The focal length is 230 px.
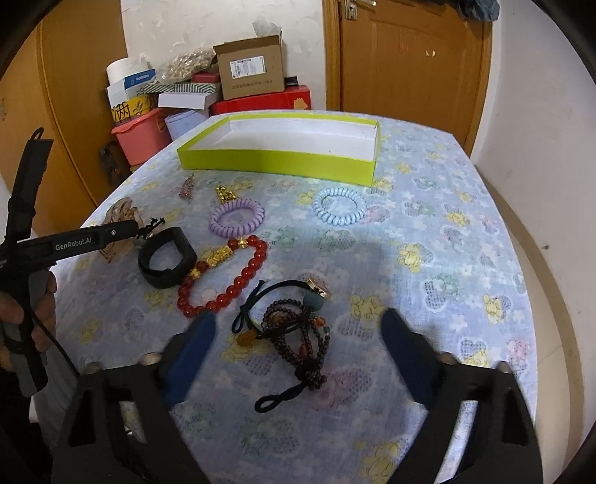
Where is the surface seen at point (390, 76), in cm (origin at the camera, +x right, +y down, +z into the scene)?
(42.7, -78.2, 75.1)

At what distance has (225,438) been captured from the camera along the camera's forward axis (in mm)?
96

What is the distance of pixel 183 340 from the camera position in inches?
3.05

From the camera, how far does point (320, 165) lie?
24.1 centimetres

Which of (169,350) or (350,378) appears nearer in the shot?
(169,350)

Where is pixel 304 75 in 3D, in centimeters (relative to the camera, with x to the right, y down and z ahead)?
(3.8, -77.7, 80.1)

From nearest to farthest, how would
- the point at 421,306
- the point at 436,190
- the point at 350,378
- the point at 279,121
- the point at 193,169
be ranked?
the point at 350,378, the point at 421,306, the point at 436,190, the point at 193,169, the point at 279,121

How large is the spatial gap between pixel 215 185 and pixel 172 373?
24.2 centimetres

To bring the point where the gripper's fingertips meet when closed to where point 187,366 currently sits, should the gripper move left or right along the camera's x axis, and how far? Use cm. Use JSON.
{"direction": "left", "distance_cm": 4.3}

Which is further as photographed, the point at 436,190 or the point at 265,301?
the point at 436,190

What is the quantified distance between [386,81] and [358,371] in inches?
44.25

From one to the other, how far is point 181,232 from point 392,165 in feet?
0.863

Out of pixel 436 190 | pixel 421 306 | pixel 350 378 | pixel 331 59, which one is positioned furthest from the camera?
pixel 331 59

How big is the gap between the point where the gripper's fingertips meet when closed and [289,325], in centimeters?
1.0

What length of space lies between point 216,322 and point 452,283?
18.4 cm

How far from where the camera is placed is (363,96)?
0.846m

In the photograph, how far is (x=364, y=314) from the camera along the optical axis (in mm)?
147

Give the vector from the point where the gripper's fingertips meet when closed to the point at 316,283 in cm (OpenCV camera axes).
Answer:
(1.3, -1.4, 2.6)

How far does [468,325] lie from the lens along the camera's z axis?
12.8 centimetres

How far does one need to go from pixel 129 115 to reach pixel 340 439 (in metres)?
1.079

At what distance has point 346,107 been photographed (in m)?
0.892

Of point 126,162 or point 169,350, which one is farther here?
point 126,162

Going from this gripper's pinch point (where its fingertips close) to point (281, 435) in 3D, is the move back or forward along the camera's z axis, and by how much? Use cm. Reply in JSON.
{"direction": "back", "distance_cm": 3.1}

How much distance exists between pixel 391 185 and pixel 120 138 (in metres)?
1.015

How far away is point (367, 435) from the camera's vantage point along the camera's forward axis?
9.4 centimetres

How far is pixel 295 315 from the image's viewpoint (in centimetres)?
14.8

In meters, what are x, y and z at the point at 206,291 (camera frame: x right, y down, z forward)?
(-0.069, 0.032, 0.166)
